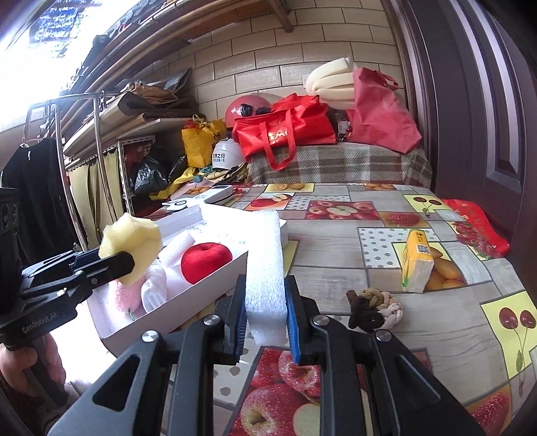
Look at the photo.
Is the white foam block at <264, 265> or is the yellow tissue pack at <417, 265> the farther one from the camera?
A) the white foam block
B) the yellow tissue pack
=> B)
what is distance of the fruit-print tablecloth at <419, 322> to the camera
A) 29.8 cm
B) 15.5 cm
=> B)
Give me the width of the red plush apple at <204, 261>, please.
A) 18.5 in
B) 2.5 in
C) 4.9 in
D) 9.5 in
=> B)
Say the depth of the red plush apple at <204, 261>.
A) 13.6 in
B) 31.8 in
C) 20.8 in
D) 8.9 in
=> D)
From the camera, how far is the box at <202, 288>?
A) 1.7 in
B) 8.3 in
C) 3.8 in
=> B)
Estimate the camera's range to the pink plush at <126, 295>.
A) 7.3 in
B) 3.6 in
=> A)
